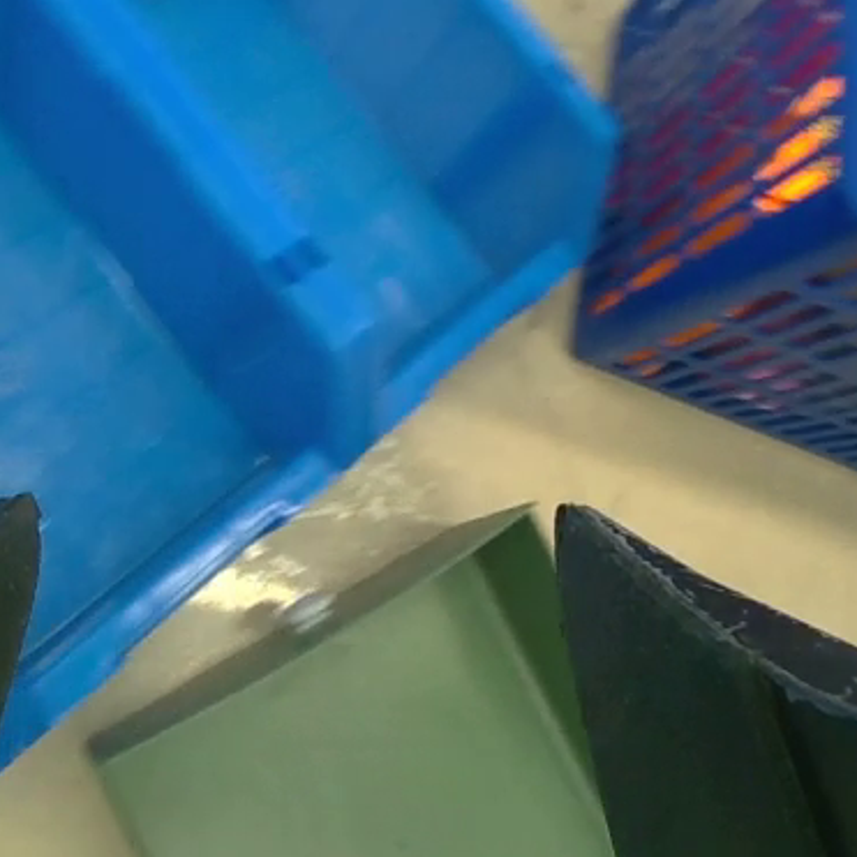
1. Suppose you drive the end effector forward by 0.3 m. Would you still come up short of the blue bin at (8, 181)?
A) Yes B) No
B
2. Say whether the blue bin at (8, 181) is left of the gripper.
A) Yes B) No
A
